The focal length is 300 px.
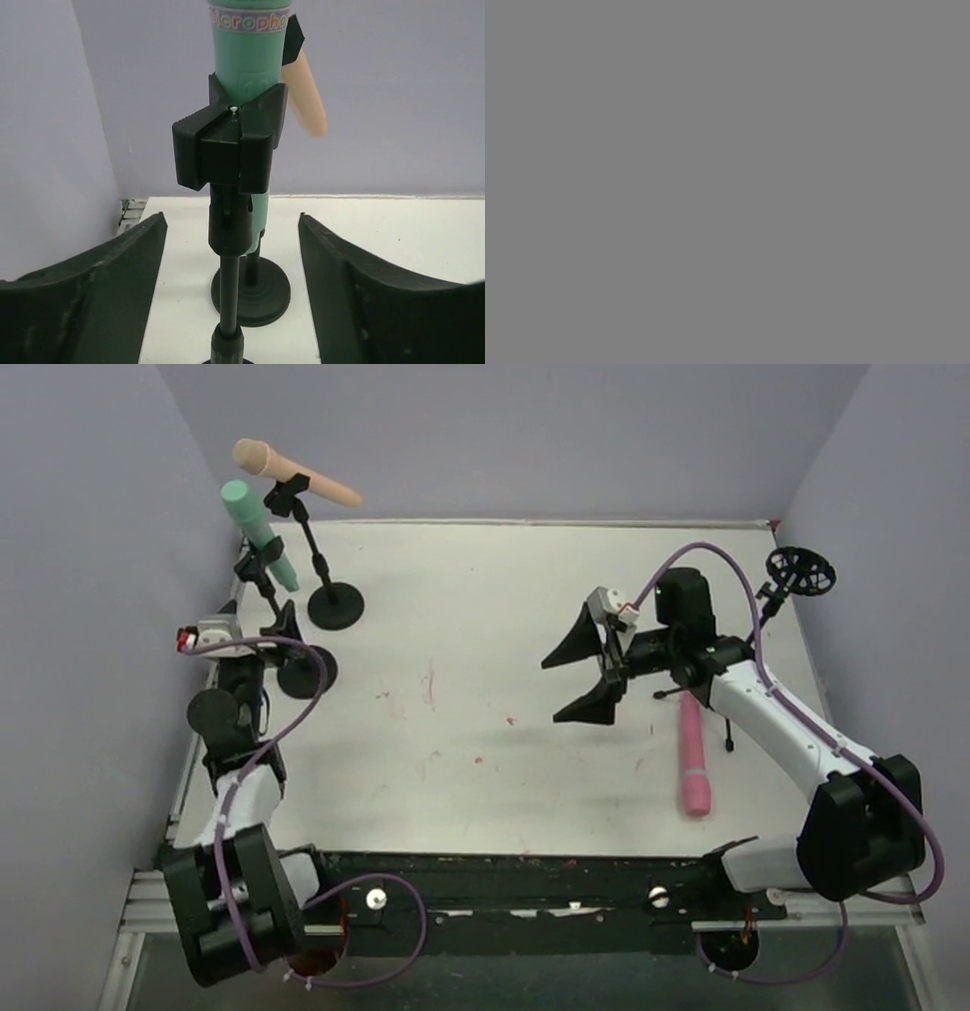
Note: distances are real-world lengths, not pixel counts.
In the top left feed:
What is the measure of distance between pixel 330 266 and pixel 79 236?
0.429 meters

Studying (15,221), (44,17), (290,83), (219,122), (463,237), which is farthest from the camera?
(463,237)

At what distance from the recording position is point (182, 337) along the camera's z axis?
1.165 ft

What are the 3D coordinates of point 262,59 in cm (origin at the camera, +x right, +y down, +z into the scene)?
(0.8, -5.8, 13.6)

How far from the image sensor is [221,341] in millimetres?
201

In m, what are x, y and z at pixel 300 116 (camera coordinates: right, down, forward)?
(0.061, -0.075, 0.321)

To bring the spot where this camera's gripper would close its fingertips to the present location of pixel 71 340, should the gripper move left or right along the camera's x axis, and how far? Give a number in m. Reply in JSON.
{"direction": "left", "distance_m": 0.034}

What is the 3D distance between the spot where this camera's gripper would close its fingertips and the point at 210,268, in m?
0.319

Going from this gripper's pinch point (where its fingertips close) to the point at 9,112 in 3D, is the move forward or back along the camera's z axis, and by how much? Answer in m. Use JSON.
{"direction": "forward", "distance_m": 0.145}

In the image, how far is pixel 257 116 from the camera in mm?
120

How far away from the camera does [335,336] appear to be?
9.5 cm

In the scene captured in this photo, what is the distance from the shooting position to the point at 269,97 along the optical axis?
0.142m

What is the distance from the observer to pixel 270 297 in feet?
1.282

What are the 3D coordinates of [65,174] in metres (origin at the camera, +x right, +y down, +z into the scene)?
(-0.241, -0.015, 0.397)

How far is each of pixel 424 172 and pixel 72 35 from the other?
0.686 meters

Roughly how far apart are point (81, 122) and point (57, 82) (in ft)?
0.237

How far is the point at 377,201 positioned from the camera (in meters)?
0.615

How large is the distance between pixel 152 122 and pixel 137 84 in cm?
6.9

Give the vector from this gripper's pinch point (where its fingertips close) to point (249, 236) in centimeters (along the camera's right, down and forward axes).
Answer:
(0.9, 0.8, 0.4)

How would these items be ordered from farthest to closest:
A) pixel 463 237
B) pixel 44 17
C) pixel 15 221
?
pixel 463 237
pixel 44 17
pixel 15 221

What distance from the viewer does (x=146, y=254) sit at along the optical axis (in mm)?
121

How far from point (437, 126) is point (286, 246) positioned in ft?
1.245

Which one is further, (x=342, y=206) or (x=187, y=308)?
(x=342, y=206)

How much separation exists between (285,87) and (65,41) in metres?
0.393

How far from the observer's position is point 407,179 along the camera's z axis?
628mm

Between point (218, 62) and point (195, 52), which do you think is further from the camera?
point (195, 52)
